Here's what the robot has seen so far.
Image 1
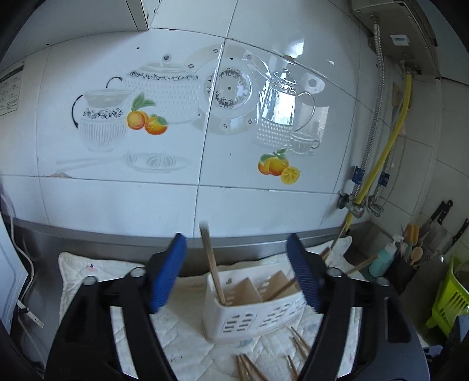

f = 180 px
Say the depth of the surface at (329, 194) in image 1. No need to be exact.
0.41 m

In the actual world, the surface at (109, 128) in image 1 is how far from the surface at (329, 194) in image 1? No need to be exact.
0.48 m

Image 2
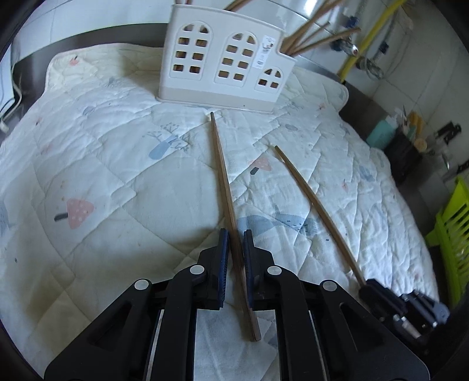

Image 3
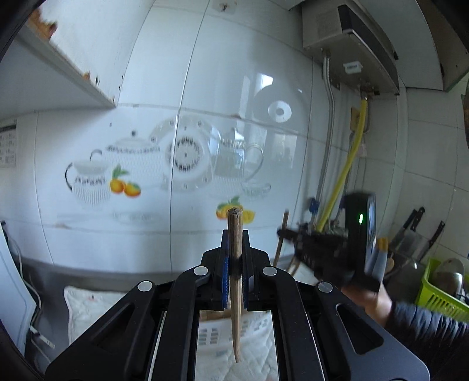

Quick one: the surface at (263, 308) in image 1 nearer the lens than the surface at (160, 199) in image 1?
Yes

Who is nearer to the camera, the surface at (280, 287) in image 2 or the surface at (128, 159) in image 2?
The surface at (280, 287) in image 2

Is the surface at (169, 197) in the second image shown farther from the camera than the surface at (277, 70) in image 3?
No

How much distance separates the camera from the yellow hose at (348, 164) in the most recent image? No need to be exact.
0.44 m

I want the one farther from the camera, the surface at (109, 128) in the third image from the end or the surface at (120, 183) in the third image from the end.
The surface at (120, 183) in the third image from the end

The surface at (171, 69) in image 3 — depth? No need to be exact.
0.27 m

